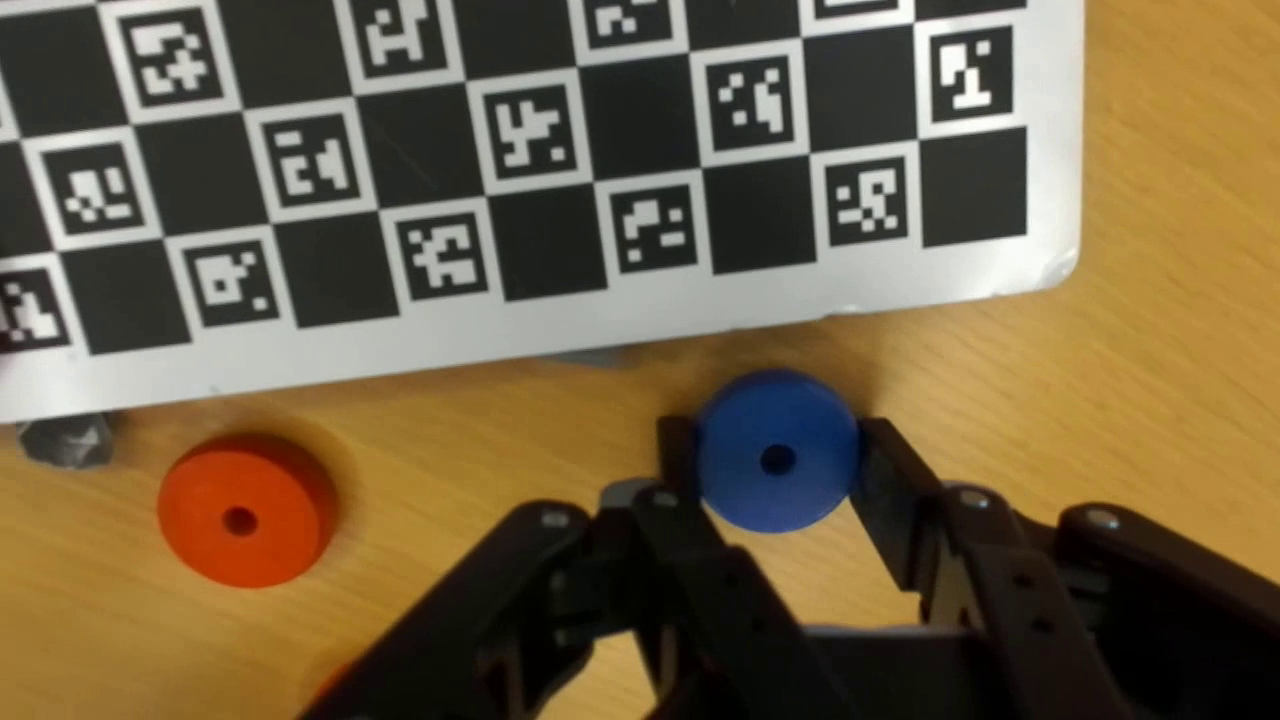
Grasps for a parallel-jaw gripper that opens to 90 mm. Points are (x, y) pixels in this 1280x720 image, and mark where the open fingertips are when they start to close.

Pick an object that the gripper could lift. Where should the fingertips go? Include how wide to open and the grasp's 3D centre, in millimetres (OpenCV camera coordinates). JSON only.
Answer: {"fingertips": [[232, 343], [275, 638]], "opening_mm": 77, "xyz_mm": [-90, 32, 171]}

